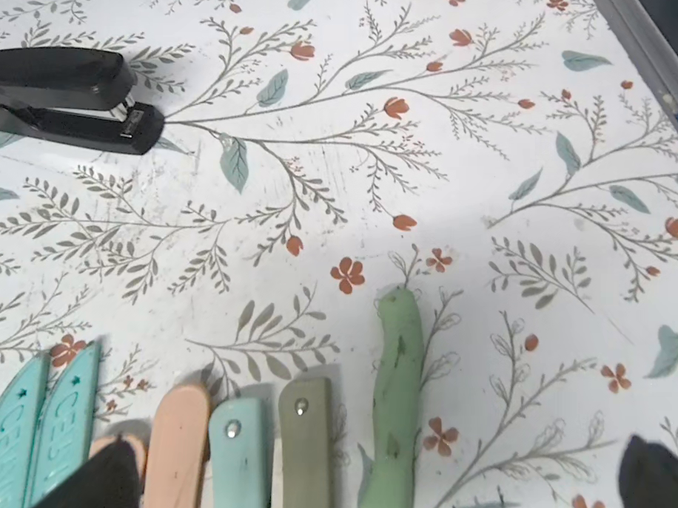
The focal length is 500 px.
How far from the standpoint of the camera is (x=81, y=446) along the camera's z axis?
0.218 m

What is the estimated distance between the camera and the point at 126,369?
23.7 centimetres

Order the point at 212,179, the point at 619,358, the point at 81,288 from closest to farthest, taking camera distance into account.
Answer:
the point at 619,358 → the point at 81,288 → the point at 212,179

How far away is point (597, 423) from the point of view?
215 millimetres

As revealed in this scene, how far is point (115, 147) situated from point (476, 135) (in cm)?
20.4

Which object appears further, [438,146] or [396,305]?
[438,146]

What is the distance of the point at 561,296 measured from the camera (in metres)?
0.239

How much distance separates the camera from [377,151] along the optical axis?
282mm

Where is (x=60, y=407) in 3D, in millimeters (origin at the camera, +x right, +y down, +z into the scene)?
(-112, 56, 226)

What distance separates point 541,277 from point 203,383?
16.5 centimetres

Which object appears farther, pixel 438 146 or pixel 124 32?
pixel 124 32

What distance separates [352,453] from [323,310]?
0.059m

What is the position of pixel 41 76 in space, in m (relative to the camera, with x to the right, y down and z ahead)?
(-0.150, -0.086, 0.263)

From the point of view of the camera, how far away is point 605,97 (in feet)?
0.958

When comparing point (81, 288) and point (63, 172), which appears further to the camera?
point (63, 172)

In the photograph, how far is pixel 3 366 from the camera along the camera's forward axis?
0.240 metres

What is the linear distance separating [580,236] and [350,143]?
0.135 m

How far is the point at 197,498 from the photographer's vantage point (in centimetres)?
20.9

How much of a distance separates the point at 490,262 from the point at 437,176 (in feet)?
0.180

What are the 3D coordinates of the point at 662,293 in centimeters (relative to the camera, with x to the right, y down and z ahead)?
(16.2, 1.8, 23.7)

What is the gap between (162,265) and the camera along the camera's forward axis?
10.15 inches

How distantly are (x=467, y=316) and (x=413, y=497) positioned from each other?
75mm

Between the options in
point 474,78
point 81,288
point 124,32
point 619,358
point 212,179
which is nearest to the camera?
point 619,358
